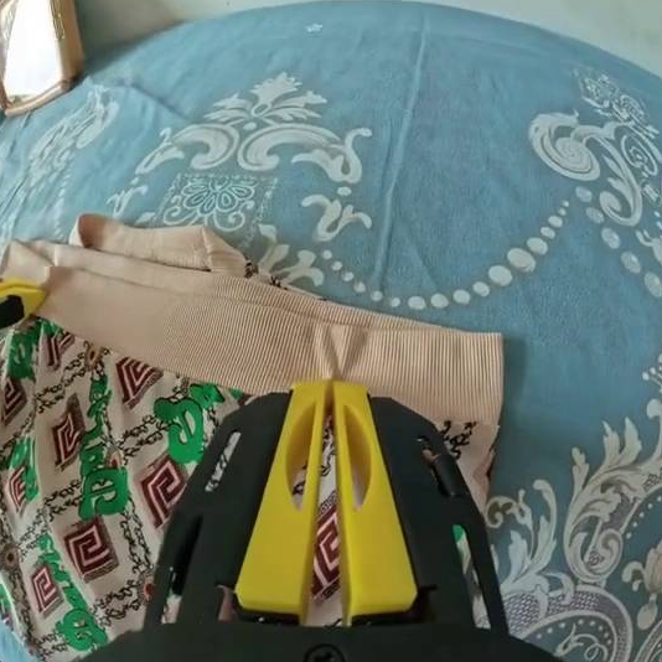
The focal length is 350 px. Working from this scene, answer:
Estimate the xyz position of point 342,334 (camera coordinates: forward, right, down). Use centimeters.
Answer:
(23.6, 0.8, 0.2)

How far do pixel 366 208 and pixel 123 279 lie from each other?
0.23 meters

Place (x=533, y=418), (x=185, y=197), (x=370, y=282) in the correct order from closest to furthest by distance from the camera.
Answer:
1. (x=533, y=418)
2. (x=370, y=282)
3. (x=185, y=197)

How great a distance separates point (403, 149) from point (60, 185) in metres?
0.52

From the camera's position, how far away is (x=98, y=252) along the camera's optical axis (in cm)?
32.6

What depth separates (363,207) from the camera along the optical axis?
298 millimetres

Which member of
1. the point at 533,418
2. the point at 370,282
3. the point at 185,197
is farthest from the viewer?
the point at 185,197

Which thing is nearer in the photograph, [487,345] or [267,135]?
[487,345]

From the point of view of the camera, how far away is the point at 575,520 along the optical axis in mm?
172

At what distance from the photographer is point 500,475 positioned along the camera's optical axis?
19.4 centimetres

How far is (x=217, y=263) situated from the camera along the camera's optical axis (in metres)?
0.27

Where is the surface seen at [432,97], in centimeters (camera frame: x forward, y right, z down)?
(34.7, 11.4, -27.3)

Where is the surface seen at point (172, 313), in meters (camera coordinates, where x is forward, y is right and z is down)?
(0.266, -0.128, -0.018)

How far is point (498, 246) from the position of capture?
26.2 centimetres

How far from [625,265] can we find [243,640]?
354mm

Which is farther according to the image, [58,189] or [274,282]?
[58,189]

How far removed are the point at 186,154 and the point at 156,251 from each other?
0.16 m

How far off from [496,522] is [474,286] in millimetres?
168

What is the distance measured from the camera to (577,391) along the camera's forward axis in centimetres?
20.6

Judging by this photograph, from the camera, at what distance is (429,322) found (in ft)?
0.81

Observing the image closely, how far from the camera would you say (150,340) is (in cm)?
26.2

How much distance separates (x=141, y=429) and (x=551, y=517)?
302 mm

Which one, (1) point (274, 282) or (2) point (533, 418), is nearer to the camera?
(2) point (533, 418)
